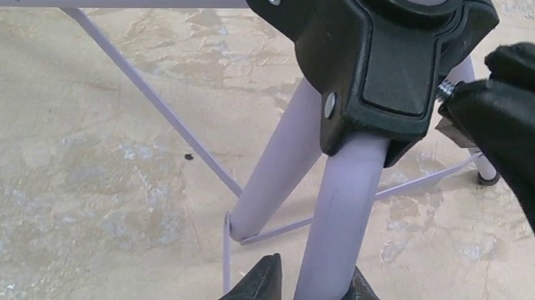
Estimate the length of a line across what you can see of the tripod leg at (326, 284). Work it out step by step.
Real size ≈ 1.2 cm
Edge pixels: (300, 277), (347, 290)
Apparent size = √((347 - 300)² + (290 - 277)²) = 49 px
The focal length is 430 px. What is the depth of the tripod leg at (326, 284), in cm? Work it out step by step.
Depth = focal length · real size / apparent size = 430 · 1.2 / 49 = 10.5 cm
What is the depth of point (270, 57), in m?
0.36
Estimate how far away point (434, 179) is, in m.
0.38
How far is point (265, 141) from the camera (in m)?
0.33
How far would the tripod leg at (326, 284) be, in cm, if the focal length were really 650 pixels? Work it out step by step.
Depth = focal length · real size / apparent size = 650 · 1.2 / 49 = 15.9 cm
